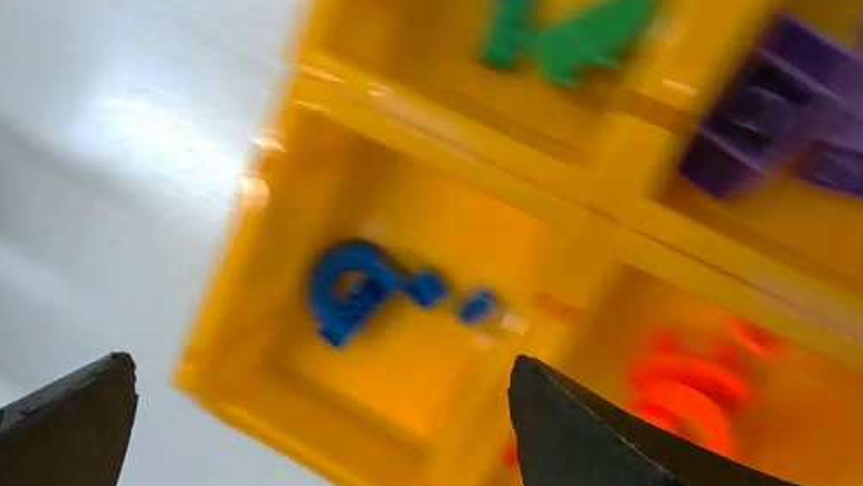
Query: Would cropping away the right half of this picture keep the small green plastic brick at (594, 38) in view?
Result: No
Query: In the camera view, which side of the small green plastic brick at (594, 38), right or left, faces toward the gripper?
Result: Left
